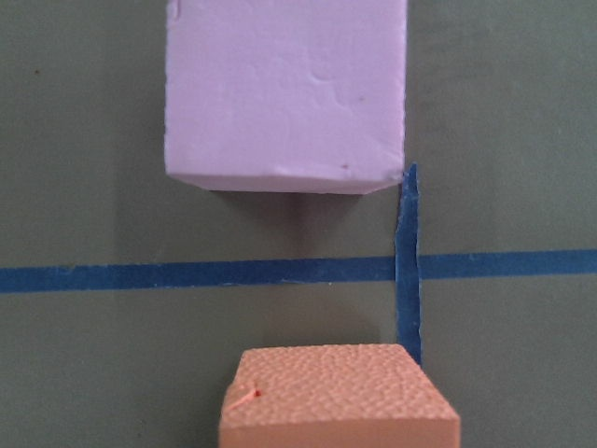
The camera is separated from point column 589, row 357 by 6.9 inches.
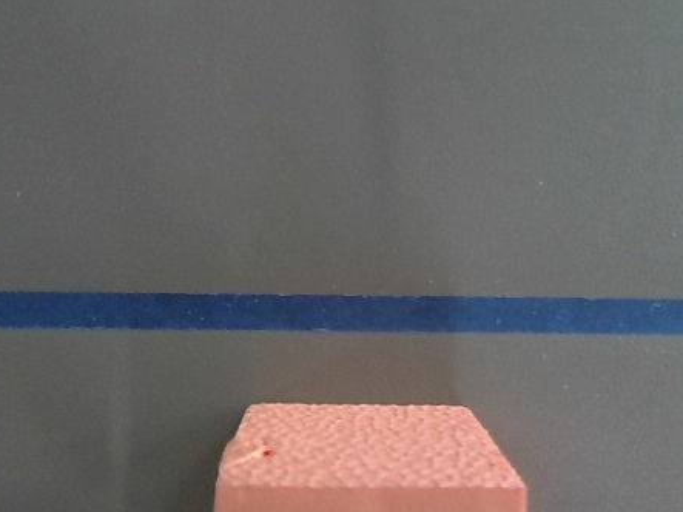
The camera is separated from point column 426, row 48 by 7.5 inches.
